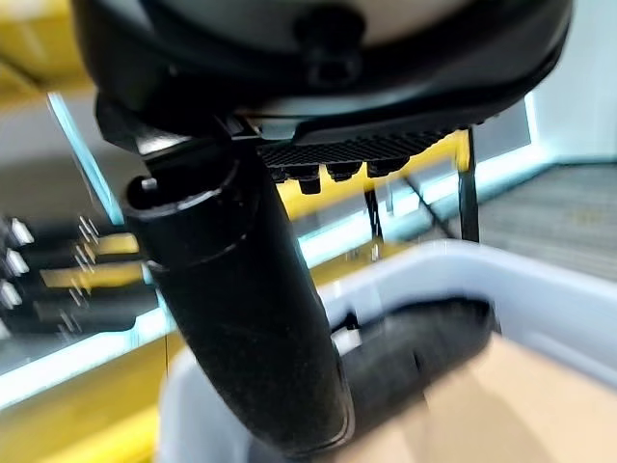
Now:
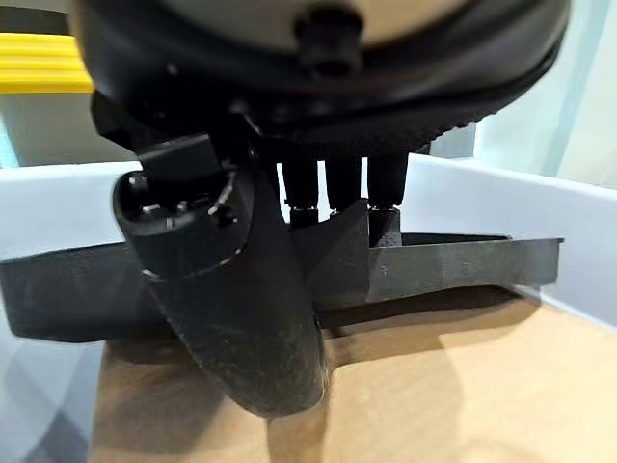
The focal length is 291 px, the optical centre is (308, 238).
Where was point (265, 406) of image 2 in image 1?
on the gripper
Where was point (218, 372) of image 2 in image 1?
on the gripper
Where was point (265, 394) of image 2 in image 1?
on the gripper
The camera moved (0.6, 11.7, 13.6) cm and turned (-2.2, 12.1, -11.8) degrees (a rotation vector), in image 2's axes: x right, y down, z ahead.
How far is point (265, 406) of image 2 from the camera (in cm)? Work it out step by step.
In image 1: it moves with the camera, so can't triangulate
Depth by eye ~ 8.4 cm
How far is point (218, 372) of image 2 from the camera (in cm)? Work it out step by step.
In image 1: it moves with the camera, so can't triangulate
Depth by eye ~ 7.6 cm
